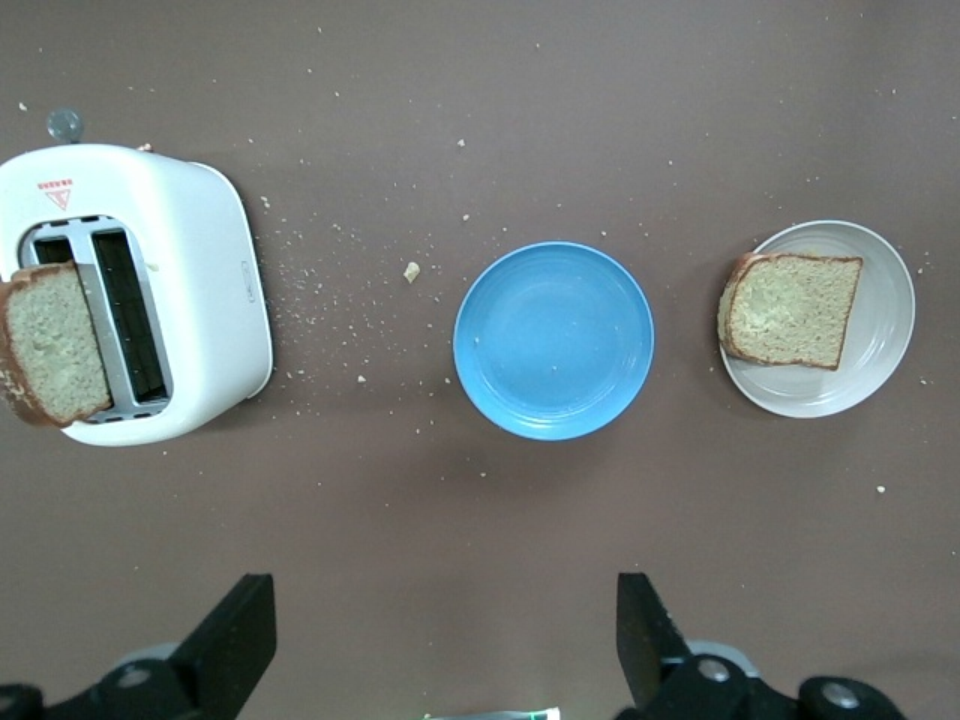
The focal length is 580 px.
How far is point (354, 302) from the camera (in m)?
0.584
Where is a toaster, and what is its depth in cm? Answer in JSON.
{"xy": [152, 225], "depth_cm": 41.0}
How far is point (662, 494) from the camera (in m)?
0.632
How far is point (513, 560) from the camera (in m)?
0.646
